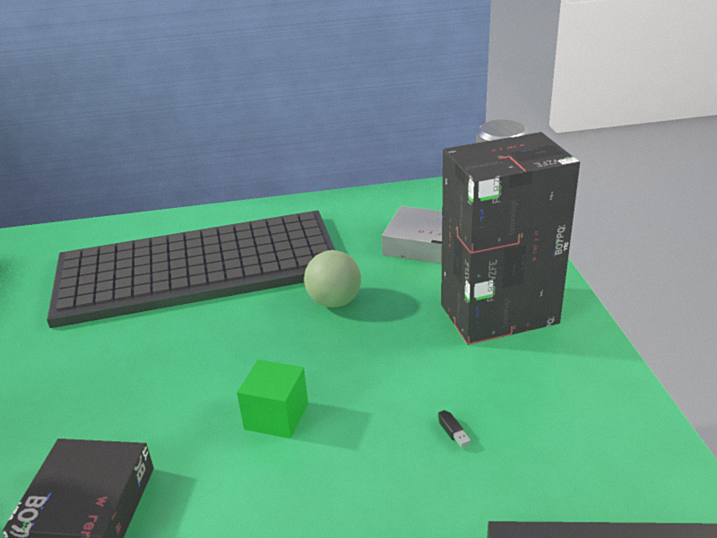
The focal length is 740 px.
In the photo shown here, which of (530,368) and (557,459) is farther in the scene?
(530,368)

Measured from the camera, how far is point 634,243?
2.041m

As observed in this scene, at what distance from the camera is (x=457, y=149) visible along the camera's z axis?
641mm

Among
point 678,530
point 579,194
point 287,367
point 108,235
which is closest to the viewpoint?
point 678,530

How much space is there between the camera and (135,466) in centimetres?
54.5

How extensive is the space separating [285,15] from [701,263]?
144.0 centimetres

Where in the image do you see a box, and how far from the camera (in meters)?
(505, 234), 0.628 meters

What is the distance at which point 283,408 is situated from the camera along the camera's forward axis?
58.0cm

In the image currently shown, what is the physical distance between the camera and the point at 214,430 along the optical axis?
61.0cm

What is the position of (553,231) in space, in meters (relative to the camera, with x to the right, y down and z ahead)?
(0.169, -0.032, 0.641)

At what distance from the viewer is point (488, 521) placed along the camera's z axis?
50.1 centimetres

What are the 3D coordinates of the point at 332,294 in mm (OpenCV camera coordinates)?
(-25, 25, 712)

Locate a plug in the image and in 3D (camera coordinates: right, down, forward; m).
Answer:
[453,429], at (0.075, 0.126, 0.584)

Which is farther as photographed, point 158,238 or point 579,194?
point 579,194

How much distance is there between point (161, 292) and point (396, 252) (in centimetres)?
25.3

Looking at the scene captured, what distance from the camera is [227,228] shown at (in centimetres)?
85.5

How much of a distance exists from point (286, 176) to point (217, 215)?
18.7 cm

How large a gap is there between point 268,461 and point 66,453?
151 millimetres

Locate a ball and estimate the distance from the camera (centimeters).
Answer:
[332,279], 70.8 centimeters

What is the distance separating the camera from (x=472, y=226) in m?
0.613

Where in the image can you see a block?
[273, 398]
